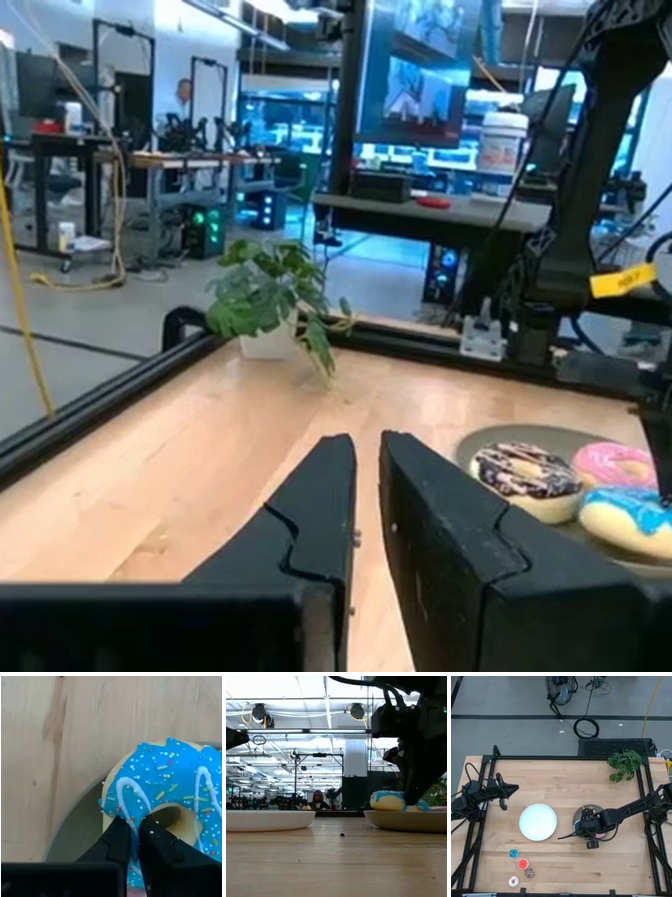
how far in front of the tool tip is the brown drizzled donut @ <525, 473>, along the approach
Answer in centimetres. No need to be exact. Just the number.

27

how far in front of the tool tip is the pink donut @ <616, 459>, along the approach
Answer in centimetres. No need to be exact. Just the number.

30

teleop check: sideways distance from claw to the brown drizzled donut @ <525, 473> (centimetres)? No need to be exact. Just the number. Positive means right.

14

The gripper should point straight at the pink donut @ <616, 459>. How far must it move in each in-plane direction (centimetres)? No need to be exact. Just the number. Positive means right and down.

(22, 18)

In the picture from the camera on the wrist, what's the up/down difference between the brown drizzled donut @ <525, 473> and the gripper's direction line (centimetres)? No need to be exact. Just the number. Positive means down.

18

